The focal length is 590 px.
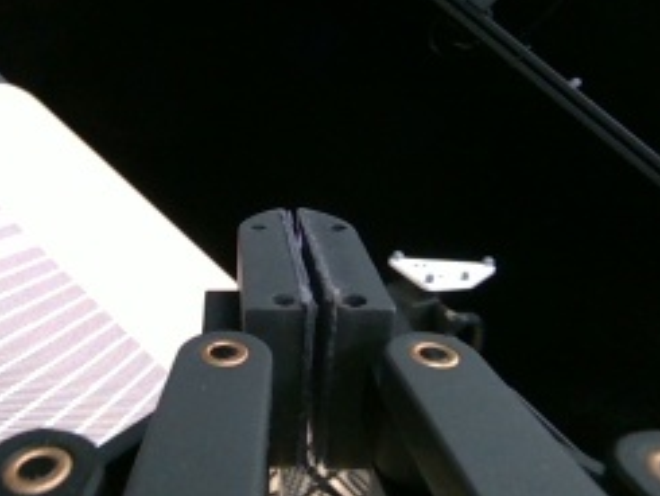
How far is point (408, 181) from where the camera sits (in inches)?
51.83

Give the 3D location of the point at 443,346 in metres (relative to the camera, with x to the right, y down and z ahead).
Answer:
(0.014, 0.012, 0.076)

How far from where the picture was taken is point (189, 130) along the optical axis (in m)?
1.372

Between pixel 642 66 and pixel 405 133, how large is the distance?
438 millimetres

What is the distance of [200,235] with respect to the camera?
57.31 inches

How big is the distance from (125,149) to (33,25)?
15.61 inches

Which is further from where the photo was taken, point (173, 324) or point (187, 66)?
point (187, 66)

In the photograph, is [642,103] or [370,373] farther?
[642,103]

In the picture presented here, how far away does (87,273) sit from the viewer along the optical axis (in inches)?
15.60

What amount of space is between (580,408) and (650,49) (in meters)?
0.768

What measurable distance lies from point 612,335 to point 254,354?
141.6 cm

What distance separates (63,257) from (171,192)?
107.5cm

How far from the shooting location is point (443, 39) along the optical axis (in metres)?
1.209

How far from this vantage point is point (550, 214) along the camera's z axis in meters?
1.284

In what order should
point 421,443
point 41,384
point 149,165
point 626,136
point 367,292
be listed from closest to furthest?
point 421,443 → point 367,292 → point 41,384 → point 626,136 → point 149,165

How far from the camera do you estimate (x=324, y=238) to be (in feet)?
0.329

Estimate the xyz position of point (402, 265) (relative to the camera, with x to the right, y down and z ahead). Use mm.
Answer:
(49, 12, 430)

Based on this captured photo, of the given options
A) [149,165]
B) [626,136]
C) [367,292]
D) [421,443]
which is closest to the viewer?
[421,443]

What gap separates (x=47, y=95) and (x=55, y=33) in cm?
16.1

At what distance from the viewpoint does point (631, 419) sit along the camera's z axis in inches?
55.08

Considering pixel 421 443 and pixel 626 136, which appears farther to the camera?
pixel 626 136

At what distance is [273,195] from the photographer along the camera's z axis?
1.384 m

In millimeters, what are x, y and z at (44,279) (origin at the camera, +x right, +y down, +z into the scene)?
(-187, 21, 361)
